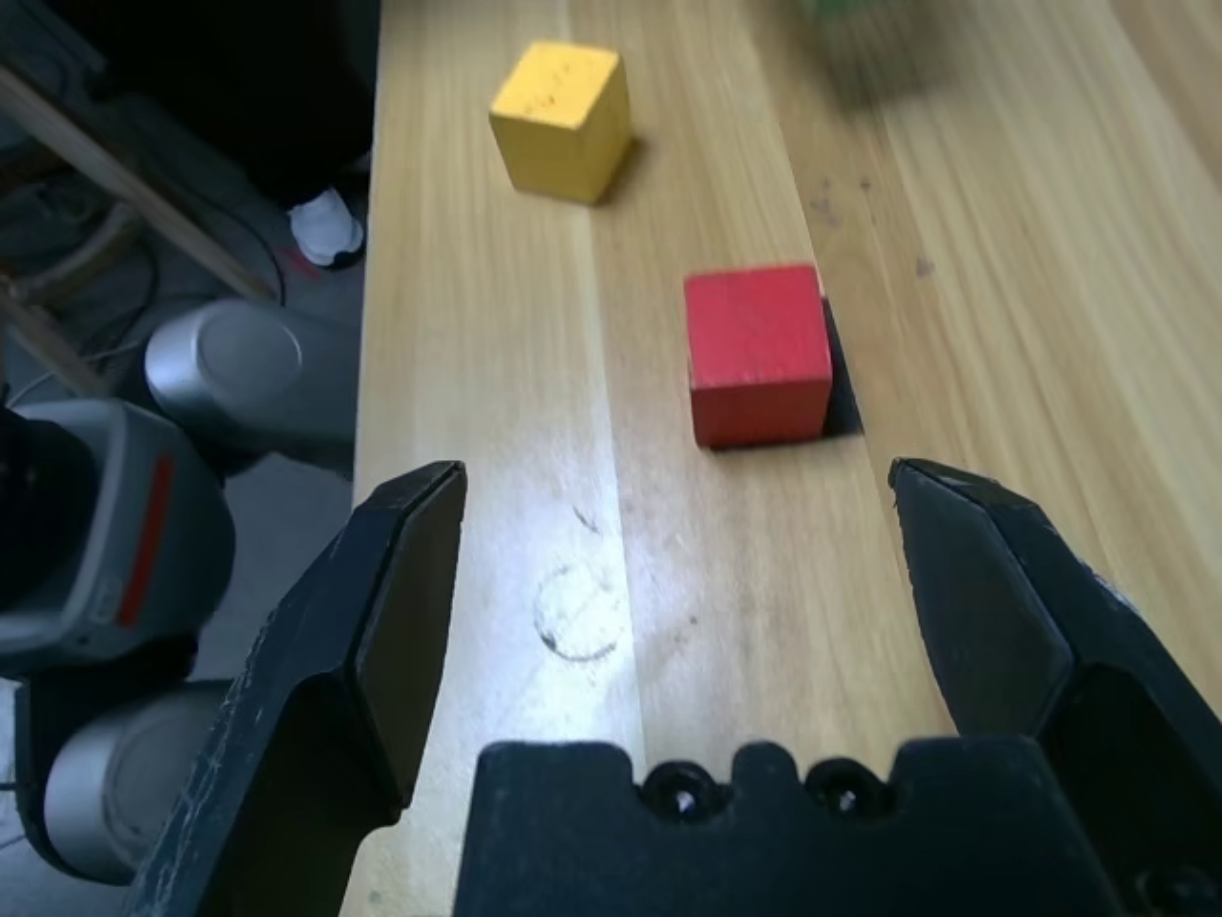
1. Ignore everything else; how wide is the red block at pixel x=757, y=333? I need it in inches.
1.5 inches.
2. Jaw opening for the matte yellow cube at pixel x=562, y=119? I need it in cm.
5.6 centimeters.
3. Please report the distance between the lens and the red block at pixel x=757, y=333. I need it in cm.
21.8 centimeters.
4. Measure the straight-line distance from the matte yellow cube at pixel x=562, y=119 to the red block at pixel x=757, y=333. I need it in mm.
116 millimeters.
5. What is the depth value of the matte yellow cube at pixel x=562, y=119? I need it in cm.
27.0 centimeters.
